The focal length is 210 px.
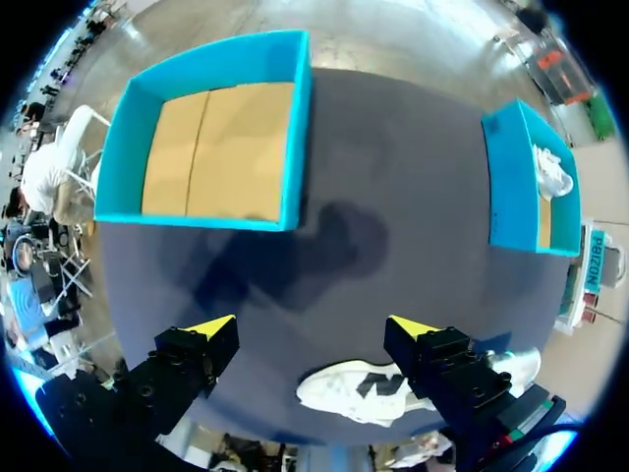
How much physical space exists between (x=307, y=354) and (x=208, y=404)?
0.370 metres

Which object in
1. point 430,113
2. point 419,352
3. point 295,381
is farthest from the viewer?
point 295,381

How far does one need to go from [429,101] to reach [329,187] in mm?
299

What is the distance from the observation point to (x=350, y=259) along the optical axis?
0.344m

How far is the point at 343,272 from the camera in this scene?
346mm

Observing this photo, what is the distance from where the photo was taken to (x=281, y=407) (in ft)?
1.246

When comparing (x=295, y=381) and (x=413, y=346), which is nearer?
(x=413, y=346)

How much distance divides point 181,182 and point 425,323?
1.831 ft

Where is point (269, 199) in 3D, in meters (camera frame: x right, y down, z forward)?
(-0.072, -0.069, 0.336)

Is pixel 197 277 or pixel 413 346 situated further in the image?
pixel 197 277

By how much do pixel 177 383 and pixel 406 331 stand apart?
9.7cm

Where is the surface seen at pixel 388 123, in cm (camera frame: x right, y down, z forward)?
(14.0, -21.7, 32.2)

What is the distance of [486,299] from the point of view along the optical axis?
0.342 meters

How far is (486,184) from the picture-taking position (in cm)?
32.2

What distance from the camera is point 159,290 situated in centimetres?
36.4

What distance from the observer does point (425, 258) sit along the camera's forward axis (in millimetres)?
340

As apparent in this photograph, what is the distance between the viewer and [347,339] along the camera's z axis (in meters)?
0.357

